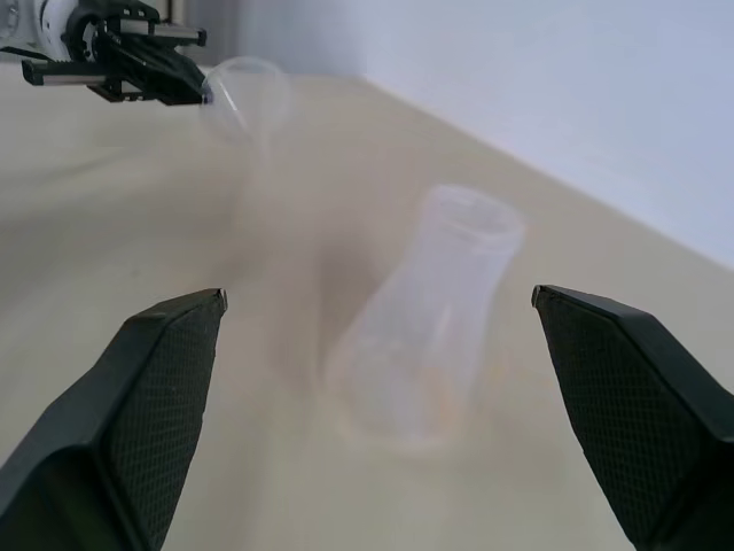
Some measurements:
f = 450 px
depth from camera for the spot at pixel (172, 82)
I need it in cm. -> Around 30.6 centimetres.
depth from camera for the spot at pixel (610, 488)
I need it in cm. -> Around 7.2 centimetres.
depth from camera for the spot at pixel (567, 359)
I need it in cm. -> Around 8.7 centimetres.
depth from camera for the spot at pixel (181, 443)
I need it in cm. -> Around 7.6 centimetres.
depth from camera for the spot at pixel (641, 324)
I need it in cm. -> Around 7.2 centimetres.
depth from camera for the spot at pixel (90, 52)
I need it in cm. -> Around 29.5 centimetres.
